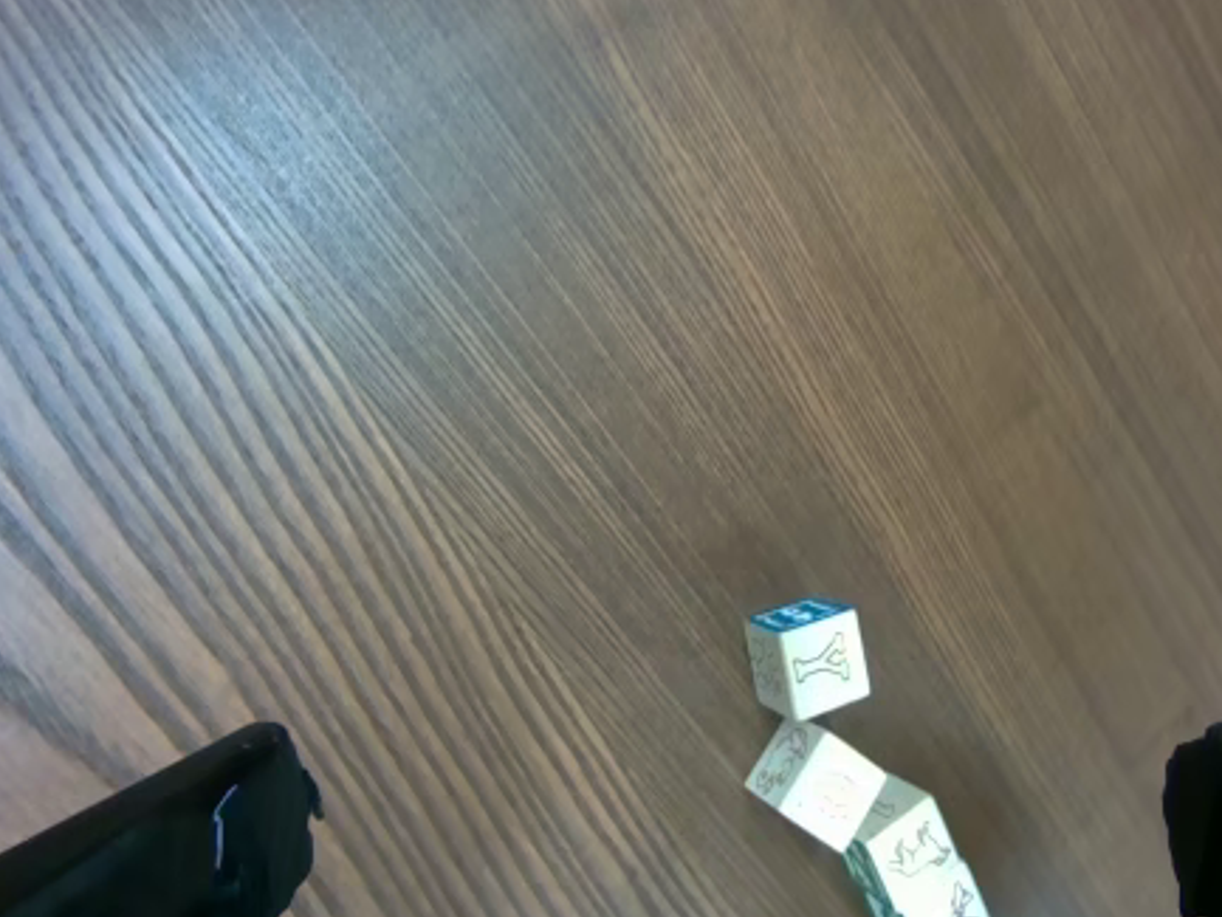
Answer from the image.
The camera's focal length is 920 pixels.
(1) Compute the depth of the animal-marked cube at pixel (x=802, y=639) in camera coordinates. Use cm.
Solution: about 29.6 centimetres
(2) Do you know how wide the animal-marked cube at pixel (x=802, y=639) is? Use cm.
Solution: about 3.8 centimetres
